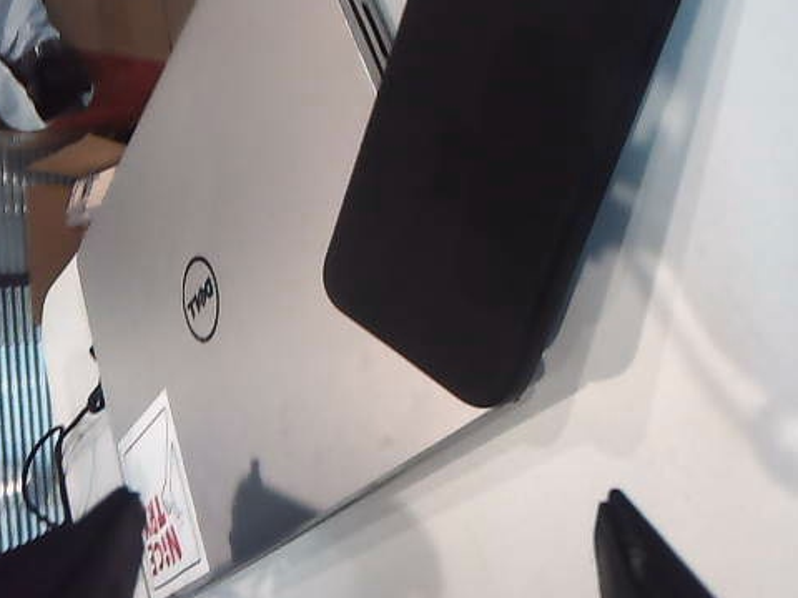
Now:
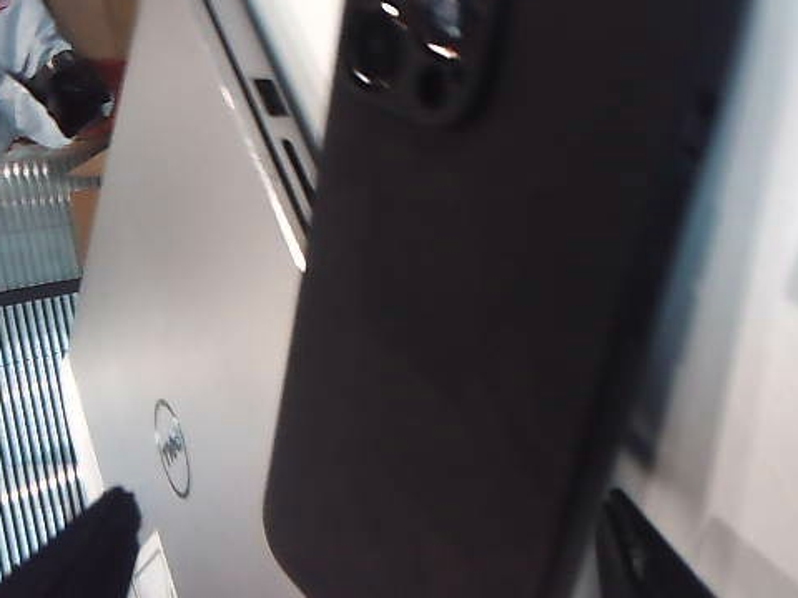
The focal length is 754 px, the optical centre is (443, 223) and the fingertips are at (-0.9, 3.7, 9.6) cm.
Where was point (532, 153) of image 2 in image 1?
out of view
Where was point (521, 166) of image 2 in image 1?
out of view
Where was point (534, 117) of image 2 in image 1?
out of view
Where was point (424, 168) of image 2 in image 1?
out of view
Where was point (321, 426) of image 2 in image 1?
[389, 186]
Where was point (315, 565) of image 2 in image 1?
[370, 295]
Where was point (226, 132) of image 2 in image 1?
out of view
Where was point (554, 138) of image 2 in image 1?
out of view
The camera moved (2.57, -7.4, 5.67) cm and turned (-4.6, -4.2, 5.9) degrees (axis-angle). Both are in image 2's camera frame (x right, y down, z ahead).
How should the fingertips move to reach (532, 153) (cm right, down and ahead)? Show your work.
Same point in image 1: out of view, so can't triangulate
Estimated depth ≈ 12.2 cm
Right of the camera = (x − centre x) × depth / focal length = (532 − 443) × 12.2 / 754 = 1.4 cm
Down from the camera = (y − centre y) × depth / focal length = (153 − 223) × 12.2 / 754 = -1.1 cm
From the fingertips = (right, down, depth) − fingertips = (1.4, -1.1, 12.2) − (-0.9, 3.7, 9.6) = (2.3, -4.8, 2.6) cm
If I closed now, would that point be between the fingertips? no
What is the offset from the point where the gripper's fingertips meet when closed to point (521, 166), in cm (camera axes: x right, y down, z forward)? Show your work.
Same point in image 1: out of view, so can't triangulate
Estimated depth ≈ 12.4 cm
Right of the camera = (x − centre x) × depth / focal length = (521 − 443) × 12.4 / 754 = 1.3 cm
Down from the camera = (y − centre y) × depth / focal length = (166 − 223) × 12.4 / 754 = -0.9 cm
From the fingertips = (right, down, depth) − fingertips = (1.3, -0.9, 12.4) − (-0.9, 3.7, 9.6) = (2.2, -4.6, 2.8) cm
If I closed now, would that point be between the fingertips? no
